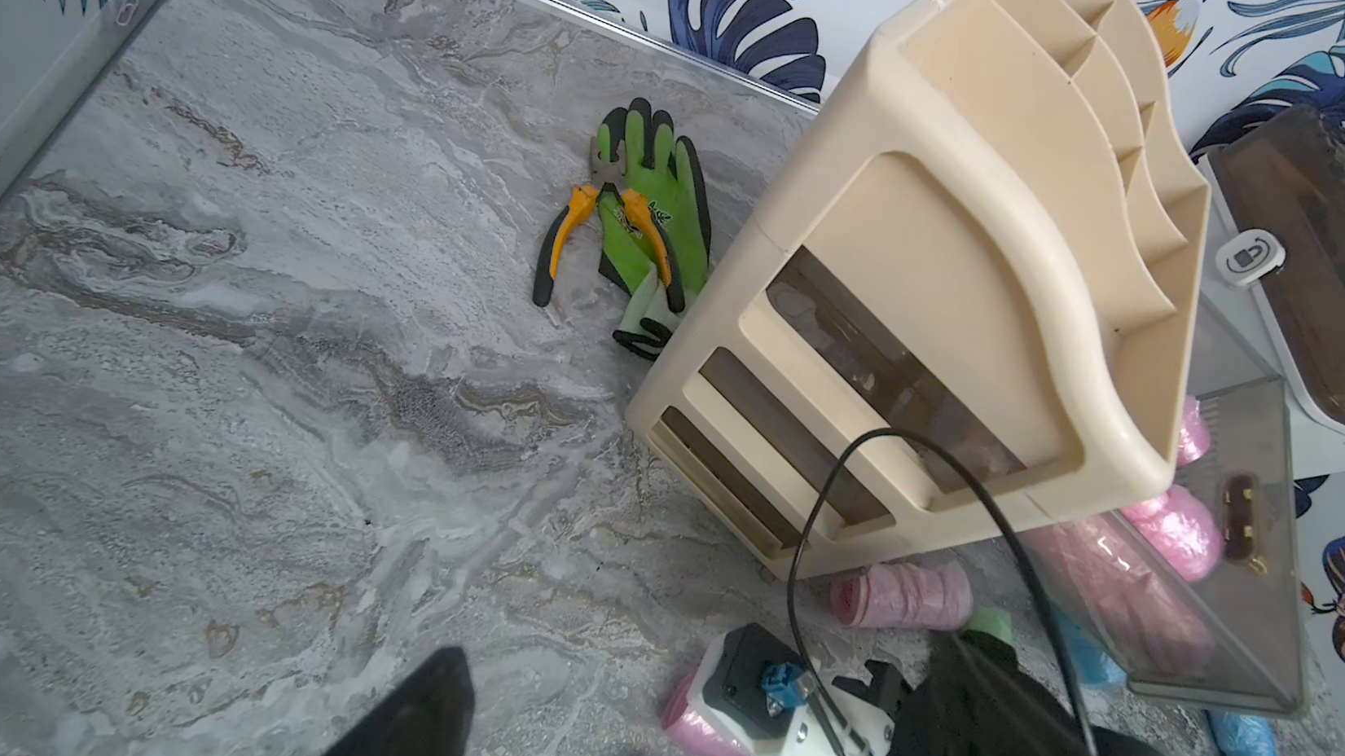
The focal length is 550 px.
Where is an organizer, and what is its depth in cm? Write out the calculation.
Position in the image: (956, 282)
Opposite edges: (789, 159), (1178, 424)
Span in the image = √((1178 − 789)² + (424 − 159)²) = 471 px
True span ≈ 15.3 cm
Distance = focal length × true span / span in the image = 550 × 15.3 / 471 = 17.9 cm
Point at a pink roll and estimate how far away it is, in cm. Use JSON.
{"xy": [901, 594], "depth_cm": 37.1}
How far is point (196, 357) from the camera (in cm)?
30.2
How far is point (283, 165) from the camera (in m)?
0.362
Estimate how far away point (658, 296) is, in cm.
40.8
